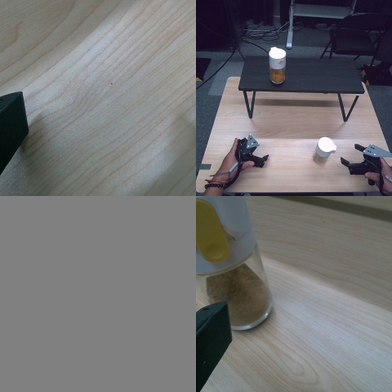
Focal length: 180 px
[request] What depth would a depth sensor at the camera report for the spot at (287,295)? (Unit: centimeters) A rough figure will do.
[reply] Close to 23 cm.
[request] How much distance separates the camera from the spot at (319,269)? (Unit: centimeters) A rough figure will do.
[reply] Somewhere near 26 cm.
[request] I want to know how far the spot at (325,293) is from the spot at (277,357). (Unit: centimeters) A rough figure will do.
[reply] That's roughly 10 cm.
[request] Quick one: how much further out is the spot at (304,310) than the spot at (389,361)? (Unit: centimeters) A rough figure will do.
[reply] Depth difference is 5 cm.
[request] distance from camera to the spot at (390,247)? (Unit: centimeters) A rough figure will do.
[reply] 27 cm or so.
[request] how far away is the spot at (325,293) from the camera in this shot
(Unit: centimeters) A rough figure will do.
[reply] I'd say 22 cm.
